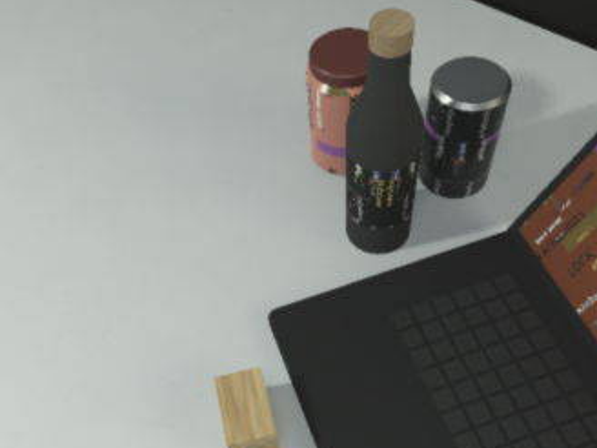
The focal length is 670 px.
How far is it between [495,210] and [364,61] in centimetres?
19.1

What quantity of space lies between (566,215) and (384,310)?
0.547 ft

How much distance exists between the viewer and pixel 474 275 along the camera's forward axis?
59.3 cm

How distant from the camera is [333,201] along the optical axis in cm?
66.7

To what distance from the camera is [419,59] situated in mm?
783

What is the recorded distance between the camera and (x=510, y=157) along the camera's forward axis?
68.7 cm

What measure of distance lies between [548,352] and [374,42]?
281 millimetres

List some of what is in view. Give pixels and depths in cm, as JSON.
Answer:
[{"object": "bottle", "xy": [384, 141], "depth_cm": 51.1}, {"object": "can", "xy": [463, 126], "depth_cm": 57.9}, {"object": "block", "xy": [246, 414], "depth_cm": 49.8}]

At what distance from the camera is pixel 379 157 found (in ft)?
1.71

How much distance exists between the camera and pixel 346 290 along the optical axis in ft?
1.94

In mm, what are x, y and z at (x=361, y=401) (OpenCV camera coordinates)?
(50, 141, 529)

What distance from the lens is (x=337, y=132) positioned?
630 millimetres

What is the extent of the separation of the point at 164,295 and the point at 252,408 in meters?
0.16

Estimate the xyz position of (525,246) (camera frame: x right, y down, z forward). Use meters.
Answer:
(0.198, 0.021, 0.603)

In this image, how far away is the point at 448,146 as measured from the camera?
0.60 meters
